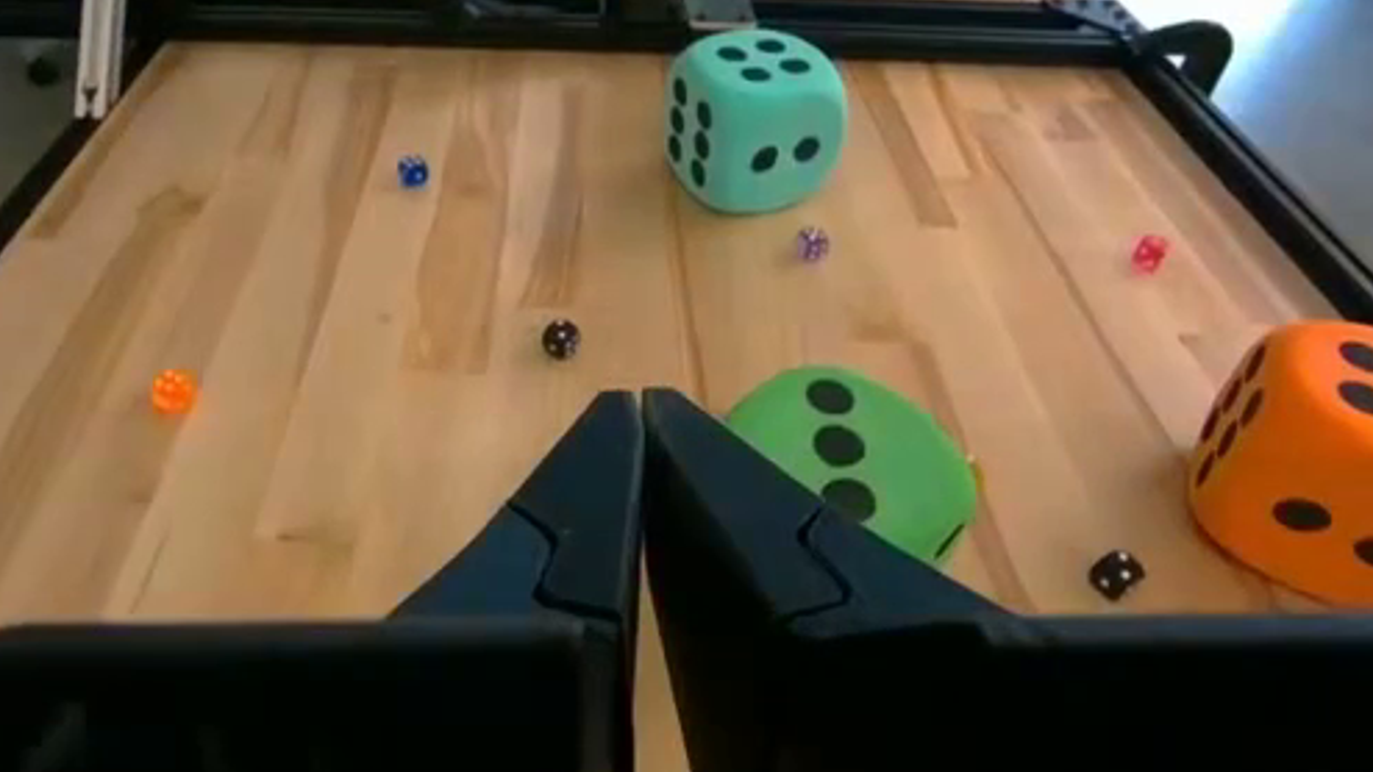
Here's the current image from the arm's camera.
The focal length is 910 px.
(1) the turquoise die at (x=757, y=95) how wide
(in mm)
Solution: 99 mm.
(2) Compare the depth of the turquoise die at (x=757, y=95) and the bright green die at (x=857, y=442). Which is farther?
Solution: The turquoise die.
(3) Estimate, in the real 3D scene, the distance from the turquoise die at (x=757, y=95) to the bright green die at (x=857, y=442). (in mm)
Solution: 233 mm.
